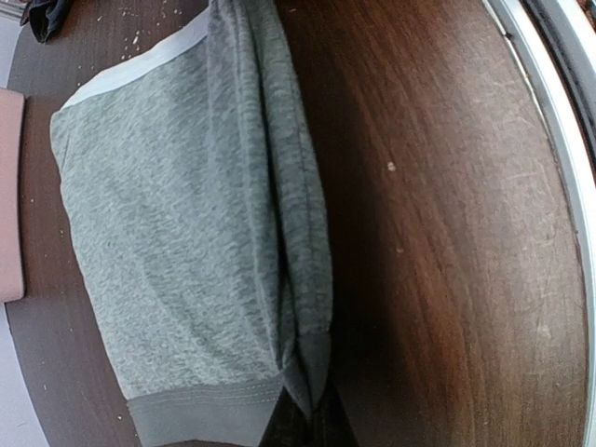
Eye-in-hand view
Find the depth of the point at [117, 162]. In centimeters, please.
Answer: approximately 14.4cm
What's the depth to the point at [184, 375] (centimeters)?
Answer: approximately 13.2cm
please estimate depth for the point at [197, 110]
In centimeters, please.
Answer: approximately 12.3cm
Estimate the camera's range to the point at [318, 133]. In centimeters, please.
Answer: approximately 11.2cm
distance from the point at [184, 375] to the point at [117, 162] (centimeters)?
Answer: approximately 11.5cm
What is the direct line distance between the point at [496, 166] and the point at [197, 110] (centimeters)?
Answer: approximately 11.8cm
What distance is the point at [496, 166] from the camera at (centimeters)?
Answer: approximately 8.6cm
